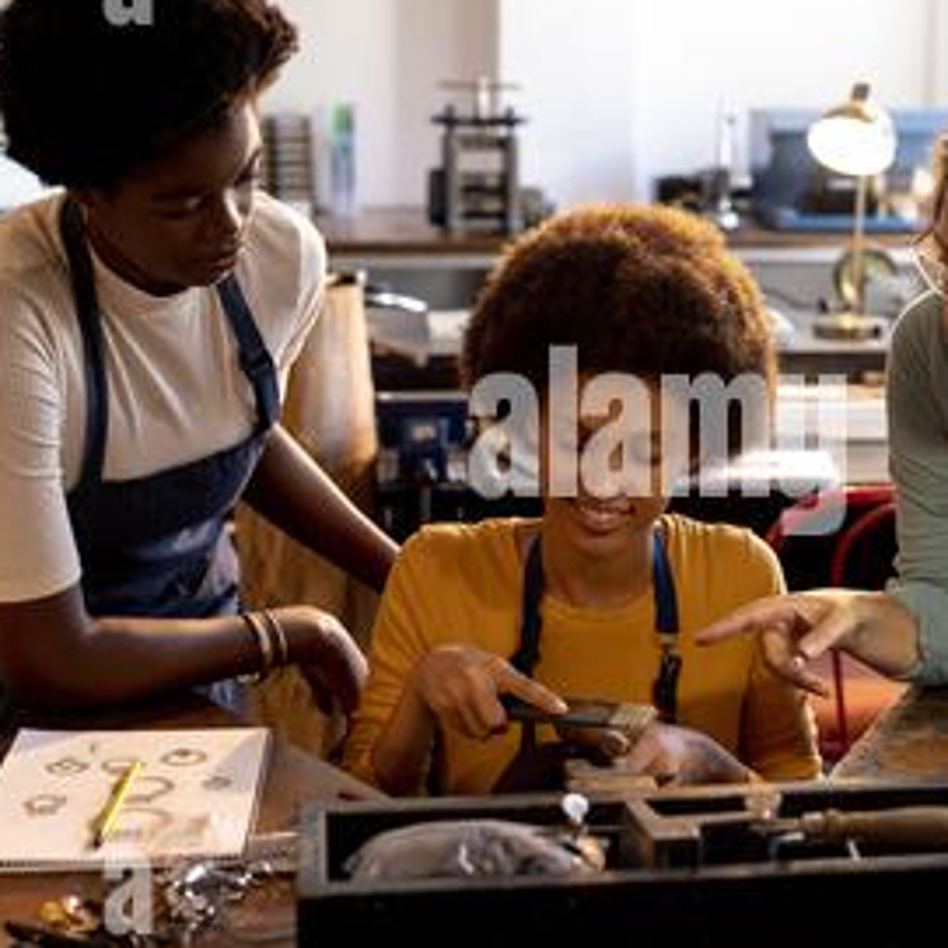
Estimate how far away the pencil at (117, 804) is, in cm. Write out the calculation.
Opposite edges: (137, 761), (92, 846)
Actual size across the view ≈ 6.8 cm
Apparent size = √((137 - 92)² + (846 - 761)²) = 96 px
Focal length ≈ 2070 px
Distance = focal length × actual size / apparent size = 2070 × 6.8 / 96 = 146.6 cm
